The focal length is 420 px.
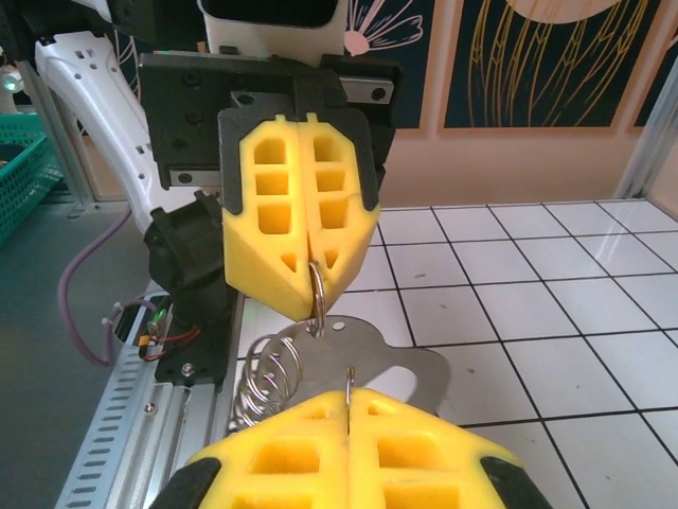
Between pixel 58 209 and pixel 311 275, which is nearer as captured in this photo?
pixel 311 275

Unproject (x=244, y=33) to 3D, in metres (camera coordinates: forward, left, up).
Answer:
(0.152, 0.035, 0.082)

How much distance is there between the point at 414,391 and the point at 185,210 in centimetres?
29.0

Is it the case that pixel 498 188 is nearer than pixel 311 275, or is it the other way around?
pixel 311 275

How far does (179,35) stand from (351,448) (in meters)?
0.249

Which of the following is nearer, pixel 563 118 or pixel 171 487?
pixel 171 487

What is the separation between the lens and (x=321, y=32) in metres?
0.157

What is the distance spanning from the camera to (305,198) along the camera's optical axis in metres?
0.132

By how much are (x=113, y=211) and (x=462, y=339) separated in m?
0.586

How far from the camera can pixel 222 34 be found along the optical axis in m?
0.151

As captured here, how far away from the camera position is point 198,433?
38.5cm

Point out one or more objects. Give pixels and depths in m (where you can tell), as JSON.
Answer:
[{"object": "wire spiral", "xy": [265, 371]}, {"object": "flat silvery plate", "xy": [404, 355], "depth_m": 0.461}, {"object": "ring", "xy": [317, 299]}]

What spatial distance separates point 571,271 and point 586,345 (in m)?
0.141

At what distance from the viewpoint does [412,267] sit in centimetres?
58.6

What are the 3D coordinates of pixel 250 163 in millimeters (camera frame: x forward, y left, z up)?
(131, 28, 30)

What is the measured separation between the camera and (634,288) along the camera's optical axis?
0.554m

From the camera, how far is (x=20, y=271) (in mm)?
568

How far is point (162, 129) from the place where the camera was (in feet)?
0.511
